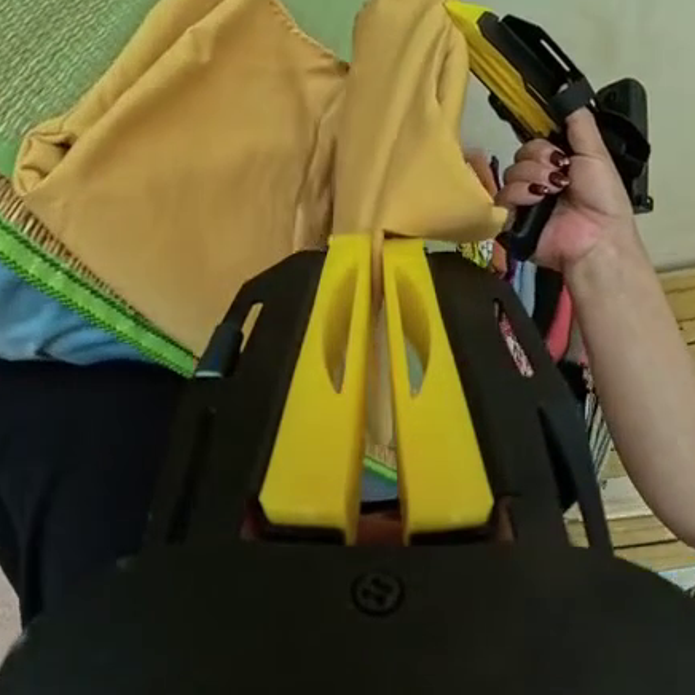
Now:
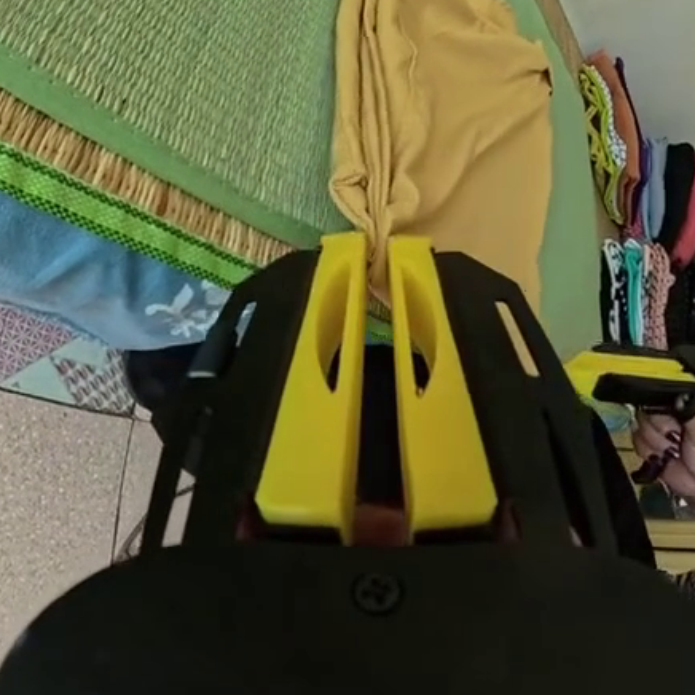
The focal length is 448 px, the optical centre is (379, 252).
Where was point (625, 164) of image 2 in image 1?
[491, 258]
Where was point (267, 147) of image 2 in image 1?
[21, 89]
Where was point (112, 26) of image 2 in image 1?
out of view
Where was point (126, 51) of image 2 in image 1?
out of view
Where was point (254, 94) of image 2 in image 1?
[27, 39]
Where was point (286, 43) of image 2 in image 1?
[82, 11]
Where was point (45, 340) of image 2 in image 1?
out of view
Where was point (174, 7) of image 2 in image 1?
out of view
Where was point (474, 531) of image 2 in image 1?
on the gripper
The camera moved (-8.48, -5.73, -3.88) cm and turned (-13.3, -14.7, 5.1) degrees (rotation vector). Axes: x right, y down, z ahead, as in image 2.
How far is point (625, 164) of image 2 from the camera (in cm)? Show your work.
In image 1: (491, 258)
Lens distortion: too large to triangulate
Depth ~ 108.7 cm
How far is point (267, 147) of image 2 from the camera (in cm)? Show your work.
In image 1: (21, 89)
Lens distortion: too large to triangulate
Depth ~ 23.9 cm
